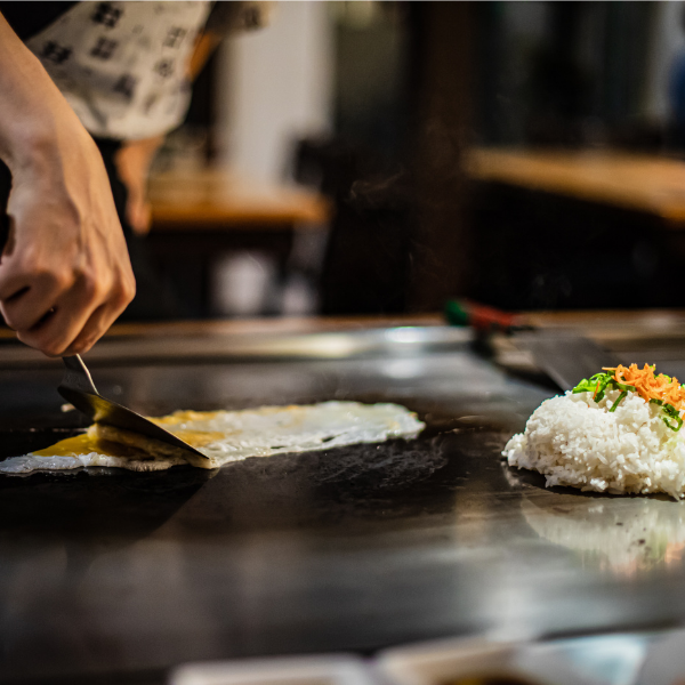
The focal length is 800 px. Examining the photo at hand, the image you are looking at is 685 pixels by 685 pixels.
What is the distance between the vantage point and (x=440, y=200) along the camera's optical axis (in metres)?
3.34

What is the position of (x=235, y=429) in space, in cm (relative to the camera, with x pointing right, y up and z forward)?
(-12, -10, 87)

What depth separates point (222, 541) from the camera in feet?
1.99

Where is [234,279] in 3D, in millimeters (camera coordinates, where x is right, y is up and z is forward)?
(-836, 491, 6168)

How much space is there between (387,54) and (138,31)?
6213mm

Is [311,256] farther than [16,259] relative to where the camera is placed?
Yes

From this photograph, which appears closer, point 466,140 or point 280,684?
point 280,684

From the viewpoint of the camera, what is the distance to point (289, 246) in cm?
297

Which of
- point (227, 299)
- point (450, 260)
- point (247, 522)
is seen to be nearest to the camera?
point (247, 522)

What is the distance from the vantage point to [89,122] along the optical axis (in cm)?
131

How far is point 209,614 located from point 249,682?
0.08 meters

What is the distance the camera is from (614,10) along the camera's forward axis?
744 centimetres

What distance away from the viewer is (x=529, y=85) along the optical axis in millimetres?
7254

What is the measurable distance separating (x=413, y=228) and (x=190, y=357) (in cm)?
239

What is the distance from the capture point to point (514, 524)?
65 cm

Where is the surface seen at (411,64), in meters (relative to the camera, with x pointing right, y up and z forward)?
(0.29, 1.15, 3.29)

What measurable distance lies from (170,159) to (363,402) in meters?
3.39

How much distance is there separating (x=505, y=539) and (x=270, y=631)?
22 centimetres

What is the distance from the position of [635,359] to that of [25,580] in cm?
88

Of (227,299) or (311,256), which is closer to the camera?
(311,256)

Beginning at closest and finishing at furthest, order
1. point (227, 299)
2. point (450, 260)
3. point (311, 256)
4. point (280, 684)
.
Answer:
1. point (280, 684)
2. point (450, 260)
3. point (311, 256)
4. point (227, 299)

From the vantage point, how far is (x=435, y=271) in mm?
3463

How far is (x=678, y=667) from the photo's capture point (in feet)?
1.52
